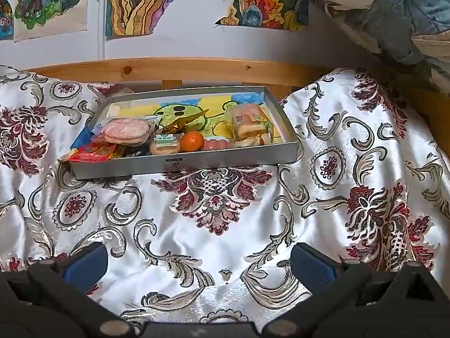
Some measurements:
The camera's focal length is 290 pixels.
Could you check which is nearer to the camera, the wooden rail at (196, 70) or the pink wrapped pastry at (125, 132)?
The pink wrapped pastry is nearer.
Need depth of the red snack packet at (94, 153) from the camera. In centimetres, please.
It's 42.5 centimetres away.
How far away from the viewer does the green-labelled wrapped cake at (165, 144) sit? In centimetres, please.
Depth: 42.2 centimetres.
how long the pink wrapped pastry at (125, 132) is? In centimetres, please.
Looks like 8.0 centimetres.
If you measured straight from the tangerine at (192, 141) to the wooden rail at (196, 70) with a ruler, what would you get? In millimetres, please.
That's roughly 302 millimetres.
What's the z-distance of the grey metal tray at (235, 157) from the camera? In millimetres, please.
I'd estimate 408 millimetres.
